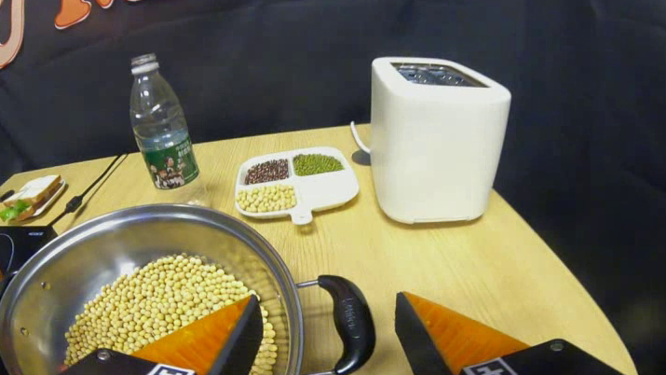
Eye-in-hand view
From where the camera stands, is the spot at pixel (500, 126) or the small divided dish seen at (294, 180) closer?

The spot at pixel (500, 126)

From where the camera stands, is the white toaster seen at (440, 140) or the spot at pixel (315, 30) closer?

The white toaster seen at (440, 140)

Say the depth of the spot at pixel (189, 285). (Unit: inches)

8.9 in

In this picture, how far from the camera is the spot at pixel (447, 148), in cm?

24.7 cm

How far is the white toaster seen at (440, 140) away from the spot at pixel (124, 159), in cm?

60.2 cm

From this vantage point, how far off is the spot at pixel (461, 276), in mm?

239 mm

